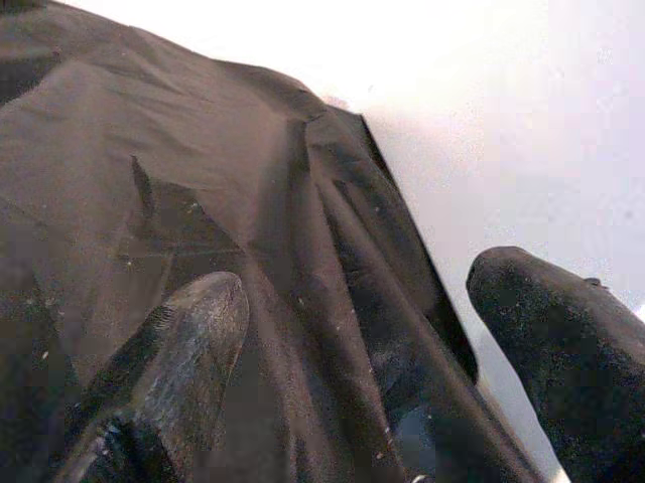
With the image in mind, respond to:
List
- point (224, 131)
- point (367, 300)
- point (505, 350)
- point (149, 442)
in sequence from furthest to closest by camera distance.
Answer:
1. point (224, 131)
2. point (367, 300)
3. point (505, 350)
4. point (149, 442)

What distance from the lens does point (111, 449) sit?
2.16 inches

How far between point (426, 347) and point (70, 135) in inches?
8.70

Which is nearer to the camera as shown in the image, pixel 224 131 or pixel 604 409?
pixel 604 409

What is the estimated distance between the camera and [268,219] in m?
0.24

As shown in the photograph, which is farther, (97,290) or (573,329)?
(97,290)

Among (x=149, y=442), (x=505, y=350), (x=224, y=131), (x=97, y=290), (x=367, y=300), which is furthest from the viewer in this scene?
(x=224, y=131)

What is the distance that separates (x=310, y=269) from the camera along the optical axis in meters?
0.22

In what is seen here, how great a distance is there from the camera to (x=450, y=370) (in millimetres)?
185

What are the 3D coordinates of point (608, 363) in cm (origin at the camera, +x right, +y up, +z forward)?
(4.3, -1.9, 6.2)

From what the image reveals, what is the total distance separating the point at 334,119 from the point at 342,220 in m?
0.19

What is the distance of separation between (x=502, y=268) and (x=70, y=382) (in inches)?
4.99

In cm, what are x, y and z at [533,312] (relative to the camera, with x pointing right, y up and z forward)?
(4.0, -1.4, 7.9)

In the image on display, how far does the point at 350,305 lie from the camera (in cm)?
20.9

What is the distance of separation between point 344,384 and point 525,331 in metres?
0.10

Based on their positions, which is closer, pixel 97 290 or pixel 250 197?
pixel 97 290

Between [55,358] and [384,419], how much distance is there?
0.383ft

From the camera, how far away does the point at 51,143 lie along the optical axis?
0.21 m

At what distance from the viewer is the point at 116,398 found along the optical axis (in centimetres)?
5.9

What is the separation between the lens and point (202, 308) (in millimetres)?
76

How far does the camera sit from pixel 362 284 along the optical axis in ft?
0.74

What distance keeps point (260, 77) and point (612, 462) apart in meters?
0.49

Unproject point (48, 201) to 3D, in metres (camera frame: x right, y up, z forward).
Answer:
(-0.123, 0.017, 0.178)
